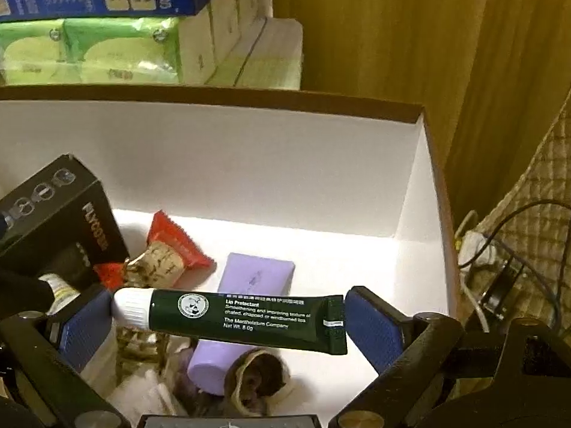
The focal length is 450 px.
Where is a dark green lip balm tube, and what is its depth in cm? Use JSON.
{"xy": [241, 319], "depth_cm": 13.3}
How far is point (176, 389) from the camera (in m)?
0.213
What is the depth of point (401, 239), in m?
0.282
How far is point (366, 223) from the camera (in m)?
0.303
